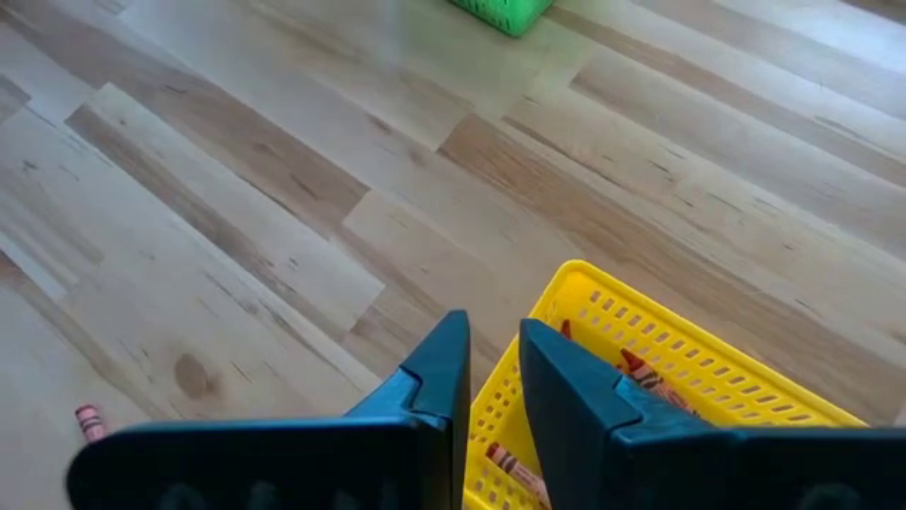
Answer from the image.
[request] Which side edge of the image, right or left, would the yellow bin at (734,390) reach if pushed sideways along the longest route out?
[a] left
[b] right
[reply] a
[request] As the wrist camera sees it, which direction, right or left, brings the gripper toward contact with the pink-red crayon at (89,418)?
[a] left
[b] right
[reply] a
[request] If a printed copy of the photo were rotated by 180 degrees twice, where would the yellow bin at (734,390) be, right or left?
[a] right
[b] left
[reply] a
